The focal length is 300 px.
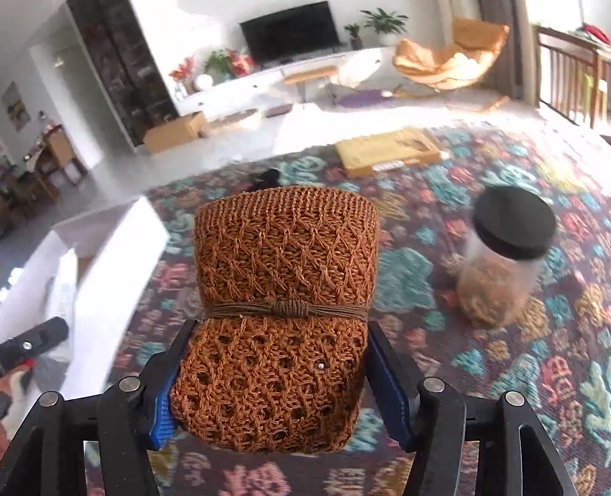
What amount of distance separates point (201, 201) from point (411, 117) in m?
1.78

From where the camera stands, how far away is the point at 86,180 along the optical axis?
10.108 ft

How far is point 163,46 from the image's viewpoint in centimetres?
238.2

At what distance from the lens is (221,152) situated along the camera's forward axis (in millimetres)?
2212

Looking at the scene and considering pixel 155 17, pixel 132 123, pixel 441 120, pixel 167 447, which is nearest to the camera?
pixel 167 447

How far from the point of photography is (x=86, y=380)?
11.06 inches

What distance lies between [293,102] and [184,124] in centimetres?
107.9

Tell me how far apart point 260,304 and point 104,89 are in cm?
384.8

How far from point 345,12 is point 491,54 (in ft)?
4.70

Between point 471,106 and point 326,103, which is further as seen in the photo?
point 326,103

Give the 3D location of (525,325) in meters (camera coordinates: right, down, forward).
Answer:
(0.243, 0.083, 0.251)

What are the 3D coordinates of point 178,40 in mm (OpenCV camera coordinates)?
(-1288, -2222, 2365)

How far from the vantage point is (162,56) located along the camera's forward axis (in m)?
2.41

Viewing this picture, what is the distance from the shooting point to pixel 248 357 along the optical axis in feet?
0.30

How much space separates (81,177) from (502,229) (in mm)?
4611

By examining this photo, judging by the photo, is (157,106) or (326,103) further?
(157,106)

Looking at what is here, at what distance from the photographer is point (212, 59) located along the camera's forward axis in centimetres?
248.8

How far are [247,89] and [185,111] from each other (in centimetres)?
73.6

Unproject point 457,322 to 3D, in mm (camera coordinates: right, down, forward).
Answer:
(164, 79, 283)

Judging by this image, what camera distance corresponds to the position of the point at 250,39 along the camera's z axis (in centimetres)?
234.9

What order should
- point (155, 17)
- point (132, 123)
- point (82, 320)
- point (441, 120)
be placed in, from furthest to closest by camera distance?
point (132, 123) > point (155, 17) > point (441, 120) > point (82, 320)

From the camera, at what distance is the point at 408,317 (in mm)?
304

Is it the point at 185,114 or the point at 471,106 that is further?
the point at 185,114
